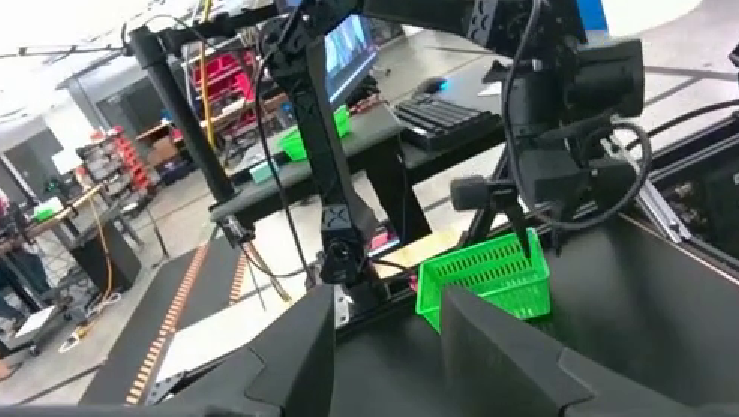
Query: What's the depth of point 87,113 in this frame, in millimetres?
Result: 4647
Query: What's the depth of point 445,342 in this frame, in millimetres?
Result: 100
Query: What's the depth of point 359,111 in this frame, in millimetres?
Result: 1264
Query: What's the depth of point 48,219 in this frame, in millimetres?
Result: 3794
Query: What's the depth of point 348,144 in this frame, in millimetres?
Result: 1059
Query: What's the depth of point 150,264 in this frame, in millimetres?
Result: 4175
